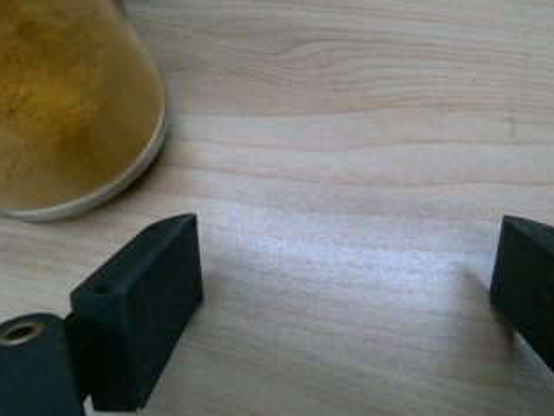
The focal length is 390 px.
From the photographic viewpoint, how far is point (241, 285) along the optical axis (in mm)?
132

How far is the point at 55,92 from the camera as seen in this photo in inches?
4.50

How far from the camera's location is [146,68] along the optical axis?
0.471 ft

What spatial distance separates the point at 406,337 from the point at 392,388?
1.6 cm

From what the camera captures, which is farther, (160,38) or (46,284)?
(160,38)

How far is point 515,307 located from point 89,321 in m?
0.088

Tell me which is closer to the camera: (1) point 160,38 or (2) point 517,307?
(2) point 517,307

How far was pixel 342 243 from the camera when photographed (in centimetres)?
13.5

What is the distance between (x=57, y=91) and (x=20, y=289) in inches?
2.88

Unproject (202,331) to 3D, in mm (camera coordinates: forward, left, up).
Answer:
(127, 24, -40)

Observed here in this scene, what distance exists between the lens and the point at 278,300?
0.128m

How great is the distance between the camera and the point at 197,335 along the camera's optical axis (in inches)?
4.98

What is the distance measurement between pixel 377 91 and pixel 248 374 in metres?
0.124

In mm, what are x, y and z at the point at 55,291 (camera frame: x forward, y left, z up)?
(140, 76, -29)

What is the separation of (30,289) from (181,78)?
10.4cm

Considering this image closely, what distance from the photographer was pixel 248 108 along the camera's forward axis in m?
0.168

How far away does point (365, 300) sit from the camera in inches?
4.91

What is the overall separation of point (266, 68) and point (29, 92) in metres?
0.098

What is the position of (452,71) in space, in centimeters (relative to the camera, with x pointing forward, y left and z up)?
(16.7, -7.9, 6.2)

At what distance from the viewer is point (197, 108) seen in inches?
6.70

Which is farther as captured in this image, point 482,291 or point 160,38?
point 160,38

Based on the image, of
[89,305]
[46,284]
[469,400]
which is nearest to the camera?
[89,305]

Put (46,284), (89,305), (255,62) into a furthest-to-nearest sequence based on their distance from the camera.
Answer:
(255,62)
(46,284)
(89,305)
